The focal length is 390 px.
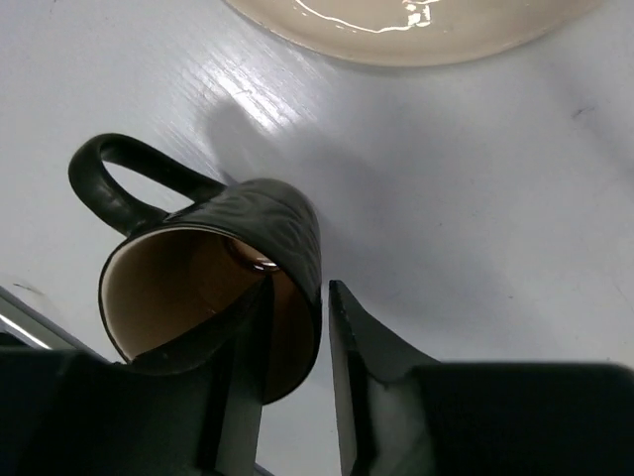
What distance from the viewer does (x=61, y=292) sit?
0.222 metres

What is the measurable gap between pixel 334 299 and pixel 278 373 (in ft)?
0.096

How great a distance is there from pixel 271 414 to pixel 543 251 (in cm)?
18.1

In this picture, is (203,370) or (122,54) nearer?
(203,370)

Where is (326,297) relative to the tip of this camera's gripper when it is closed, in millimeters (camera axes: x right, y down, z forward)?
(12, 12, 53)

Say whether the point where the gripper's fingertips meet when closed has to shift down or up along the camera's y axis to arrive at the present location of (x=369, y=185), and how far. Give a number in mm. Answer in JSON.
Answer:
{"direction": "up", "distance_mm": 42}

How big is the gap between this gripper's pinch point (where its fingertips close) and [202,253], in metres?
0.044

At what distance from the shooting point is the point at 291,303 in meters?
0.139

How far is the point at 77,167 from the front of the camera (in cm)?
11.0

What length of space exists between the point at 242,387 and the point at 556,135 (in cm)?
15.3

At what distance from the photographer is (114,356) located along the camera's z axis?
239mm

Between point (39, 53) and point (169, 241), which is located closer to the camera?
point (169, 241)

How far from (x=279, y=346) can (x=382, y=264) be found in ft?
0.260

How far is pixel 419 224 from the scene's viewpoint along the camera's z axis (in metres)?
0.179

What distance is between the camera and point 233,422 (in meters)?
0.082

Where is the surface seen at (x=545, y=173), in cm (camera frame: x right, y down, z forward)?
(9.7, -2.8, 16.2)

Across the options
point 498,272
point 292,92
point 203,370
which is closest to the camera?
point 203,370

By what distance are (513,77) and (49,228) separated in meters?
0.232

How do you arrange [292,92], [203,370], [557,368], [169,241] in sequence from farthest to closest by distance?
[292,92], [169,241], [203,370], [557,368]

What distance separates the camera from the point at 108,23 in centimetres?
15.7

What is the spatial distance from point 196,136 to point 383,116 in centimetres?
8.3

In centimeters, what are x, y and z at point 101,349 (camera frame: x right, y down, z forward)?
(-13.2, 6.7, 23.7)

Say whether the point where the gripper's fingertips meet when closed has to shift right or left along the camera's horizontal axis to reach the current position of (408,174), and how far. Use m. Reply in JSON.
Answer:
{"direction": "right", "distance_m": 0.047}

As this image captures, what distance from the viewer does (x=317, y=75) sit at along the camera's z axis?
157mm

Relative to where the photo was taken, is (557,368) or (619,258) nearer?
(557,368)

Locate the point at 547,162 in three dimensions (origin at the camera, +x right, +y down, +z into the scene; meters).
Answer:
(0.097, -0.033, 0.161)

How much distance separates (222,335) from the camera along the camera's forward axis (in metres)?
0.090
